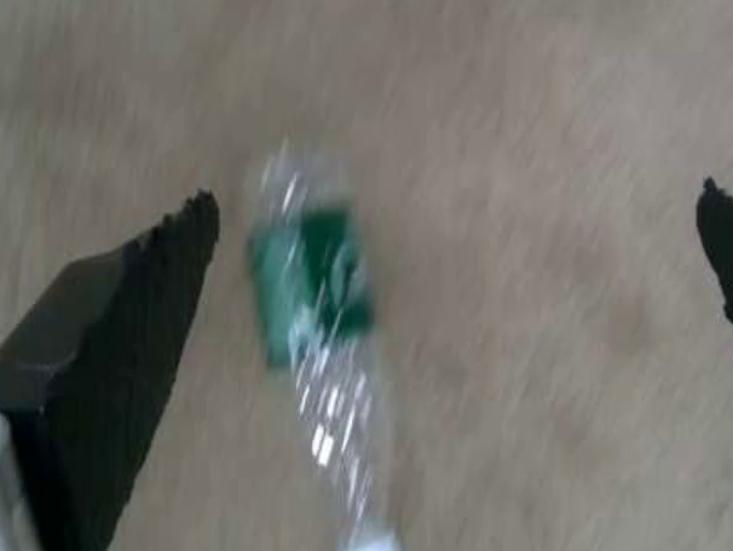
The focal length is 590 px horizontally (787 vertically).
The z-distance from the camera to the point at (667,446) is 360 millimeters.
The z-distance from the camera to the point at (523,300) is 369 millimeters.
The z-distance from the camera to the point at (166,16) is 383 millimeters.
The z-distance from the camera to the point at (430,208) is 375 millimeters.
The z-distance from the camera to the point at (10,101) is 365 millimeters.
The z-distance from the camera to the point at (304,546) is 334 millimeters.
